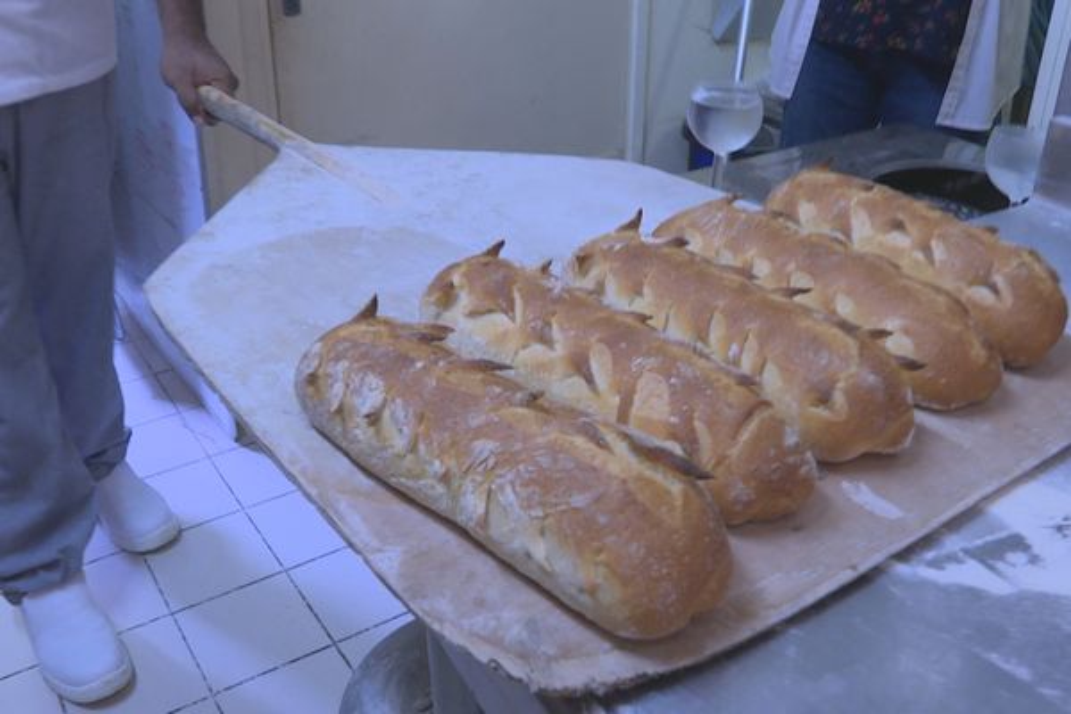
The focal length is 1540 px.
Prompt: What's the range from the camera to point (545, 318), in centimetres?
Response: 209.4 centimetres

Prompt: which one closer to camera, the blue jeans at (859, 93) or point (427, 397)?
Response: point (427, 397)

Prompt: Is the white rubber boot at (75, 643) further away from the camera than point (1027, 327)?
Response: yes

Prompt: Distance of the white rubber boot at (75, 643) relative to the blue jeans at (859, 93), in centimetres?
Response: 188.6 centimetres

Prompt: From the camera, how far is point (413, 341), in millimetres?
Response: 2053 millimetres

